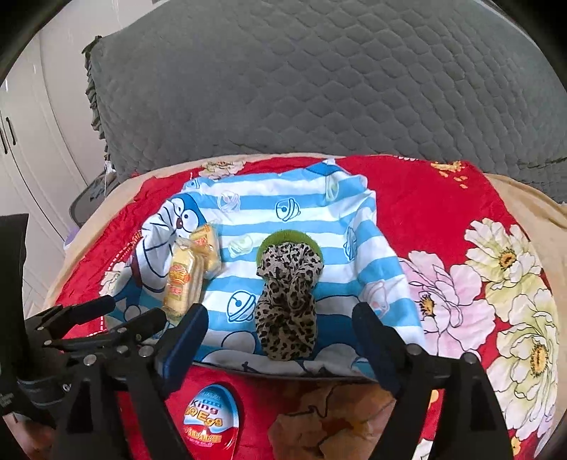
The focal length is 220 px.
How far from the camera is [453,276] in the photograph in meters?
0.195

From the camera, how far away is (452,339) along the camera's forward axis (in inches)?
5.90

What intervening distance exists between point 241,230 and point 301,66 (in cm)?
38.1

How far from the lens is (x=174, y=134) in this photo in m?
0.491

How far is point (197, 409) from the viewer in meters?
0.132

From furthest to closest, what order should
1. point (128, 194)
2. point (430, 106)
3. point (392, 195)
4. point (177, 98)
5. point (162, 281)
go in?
point (128, 194) > point (177, 98) > point (430, 106) > point (392, 195) > point (162, 281)

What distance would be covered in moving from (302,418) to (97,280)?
1.217 feet

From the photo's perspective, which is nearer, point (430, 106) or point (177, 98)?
point (430, 106)

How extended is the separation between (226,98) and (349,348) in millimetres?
542

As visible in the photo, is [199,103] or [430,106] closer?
[430,106]

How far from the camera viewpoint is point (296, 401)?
0.156 metres

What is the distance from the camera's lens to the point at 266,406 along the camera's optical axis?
0.156 metres

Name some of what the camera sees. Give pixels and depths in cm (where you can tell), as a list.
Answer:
- leopard scrunchie (287,311)
- grey quilted cover (319,88): 37.6 cm
- chocolate egg (213,421): 12.5 cm

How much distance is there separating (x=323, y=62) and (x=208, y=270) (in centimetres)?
46.3

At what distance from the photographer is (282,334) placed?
175 millimetres

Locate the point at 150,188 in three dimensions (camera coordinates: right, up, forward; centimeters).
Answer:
(-31.8, 14.1, 44.4)

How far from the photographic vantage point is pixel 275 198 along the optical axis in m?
0.298

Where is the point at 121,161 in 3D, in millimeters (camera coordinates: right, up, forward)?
(-566, 301, 564)
